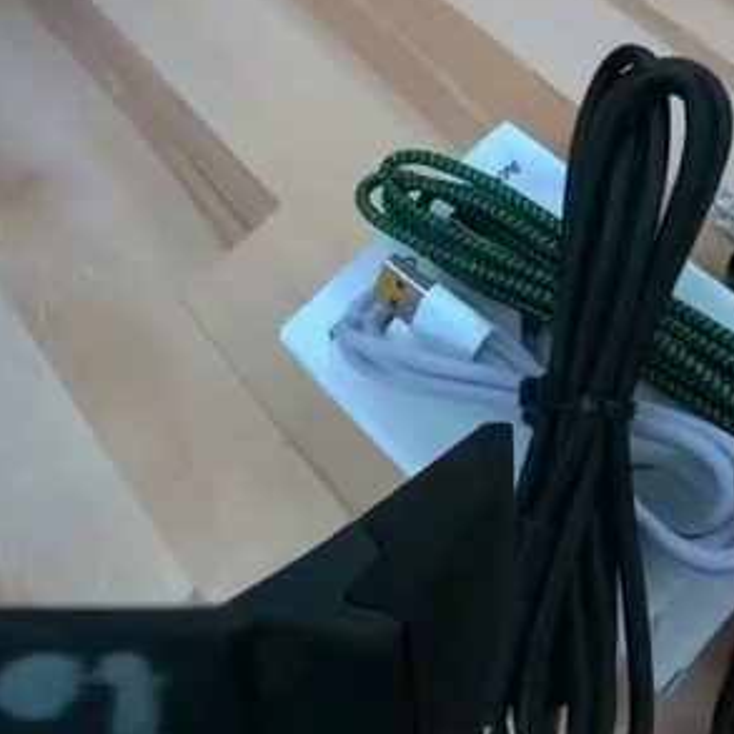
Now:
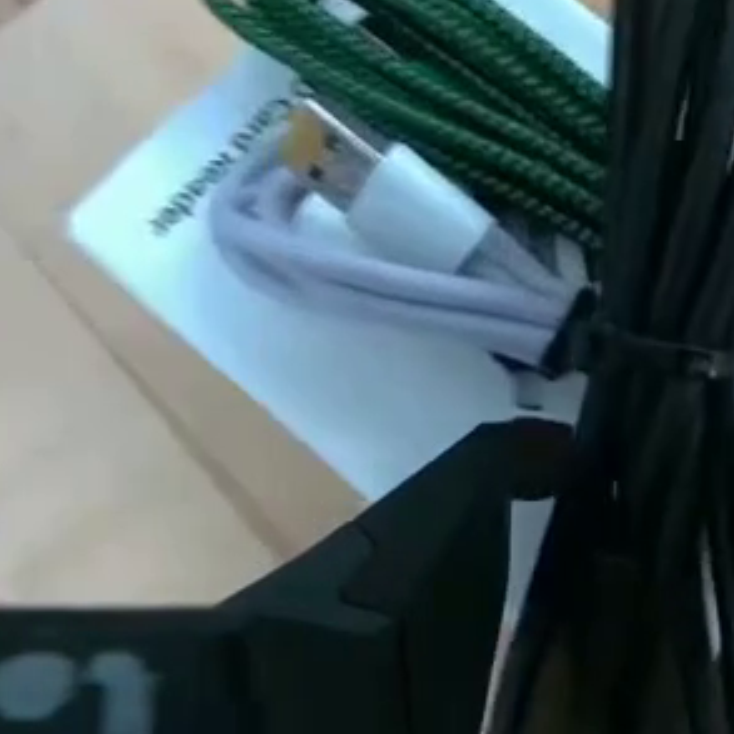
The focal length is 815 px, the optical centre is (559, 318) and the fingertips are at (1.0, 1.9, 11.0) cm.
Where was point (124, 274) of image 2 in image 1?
[306, 363]
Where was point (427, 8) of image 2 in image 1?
[487, 204]
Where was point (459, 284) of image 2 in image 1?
[473, 367]
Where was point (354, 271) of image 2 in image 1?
[417, 361]
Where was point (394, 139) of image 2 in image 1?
[444, 282]
